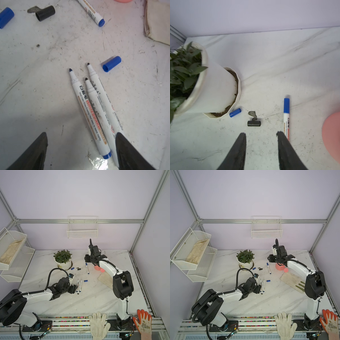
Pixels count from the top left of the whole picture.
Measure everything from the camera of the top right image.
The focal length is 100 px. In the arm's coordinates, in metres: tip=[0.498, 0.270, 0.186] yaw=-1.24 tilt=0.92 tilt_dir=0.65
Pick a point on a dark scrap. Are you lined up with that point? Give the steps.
Dark scrap: pixel (252, 114)
Going straight down, the gripper lands at: (284, 129)
Offset right in the picture ≈ -0.086 m
Offset up in the picture ≈ 0.036 m
Picture right, in the arm's axes = (cos(yaw), sin(yaw)) = (cos(-1.24), sin(-1.24)) = (0.325, -0.946)
Picture up, in the arm's axes = (-sin(yaw), cos(yaw)) = (0.946, 0.325)
Move = offset right × picture right + offset up × picture up = -0.086 × (0.325, -0.946) + 0.036 × (0.946, 0.325) = (0.006, 0.093) m
Target = tip + move = (0.498, 0.270) + (0.006, 0.093) = (0.504, 0.363) m
Distance to move = √(0.006² + 0.093²) = 0.093 m
Lined up (within 0.02 m)? 0.093 ≥ 0.02, so no
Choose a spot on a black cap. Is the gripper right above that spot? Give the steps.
Black cap: pixel (253, 123)
Going straight down, the gripper lands at: (284, 129)
Offset right in the picture ≈ -0.076 m
Offset up in the picture ≈ 0.013 m
Picture right, in the arm's axes = (cos(yaw), sin(yaw)) = (cos(-1.24), sin(-1.24)) = (0.325, -0.946)
Picture up, in the arm's axes = (-sin(yaw), cos(yaw)) = (0.946, 0.325)
Move = offset right × picture right + offset up × picture up = -0.076 × (0.325, -0.946) + 0.013 × (0.946, 0.325) = (-0.012, 0.076) m
Target = tip + move = (0.498, 0.270) + (-0.012, 0.076) = (0.486, 0.346) m
Distance to move = √((-0.012)² + 0.076²) = 0.077 m
Lined up (within 0.02 m)? 0.077 ≥ 0.02, so no
